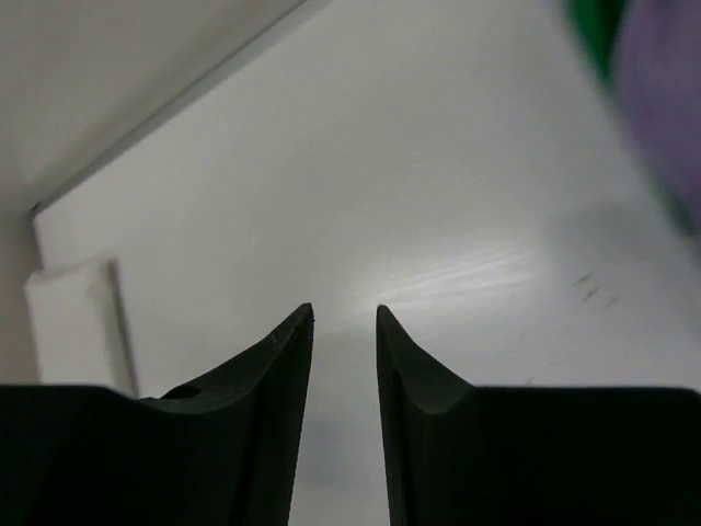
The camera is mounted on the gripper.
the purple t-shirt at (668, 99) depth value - 18.6 cm
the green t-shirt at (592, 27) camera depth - 20.4 cm
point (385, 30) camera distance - 36.1 cm
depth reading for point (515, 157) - 31.5 cm
